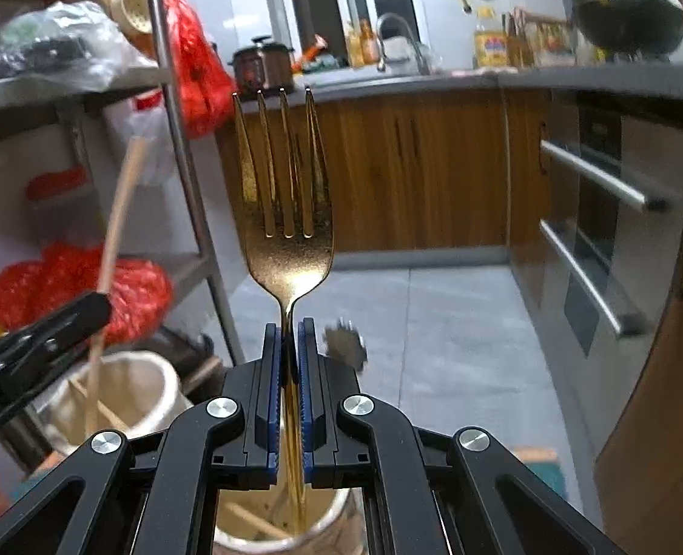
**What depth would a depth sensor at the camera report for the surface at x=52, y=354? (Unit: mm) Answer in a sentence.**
The depth is 125 mm.

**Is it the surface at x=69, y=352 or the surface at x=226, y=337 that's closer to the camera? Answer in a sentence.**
That would be the surface at x=69, y=352.

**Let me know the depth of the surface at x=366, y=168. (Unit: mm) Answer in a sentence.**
It's about 1411 mm away.

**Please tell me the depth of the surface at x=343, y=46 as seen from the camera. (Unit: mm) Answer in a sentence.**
Its depth is about 1752 mm.

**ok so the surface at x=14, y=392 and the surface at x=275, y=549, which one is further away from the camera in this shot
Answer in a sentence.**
The surface at x=275, y=549 lies farther out.

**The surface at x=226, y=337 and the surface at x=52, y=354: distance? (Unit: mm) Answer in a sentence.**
That's roughly 795 mm.

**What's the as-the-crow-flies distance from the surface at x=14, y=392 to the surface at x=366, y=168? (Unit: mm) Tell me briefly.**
Approximately 1415 mm.

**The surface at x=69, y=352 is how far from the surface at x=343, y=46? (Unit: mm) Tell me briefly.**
2067 mm

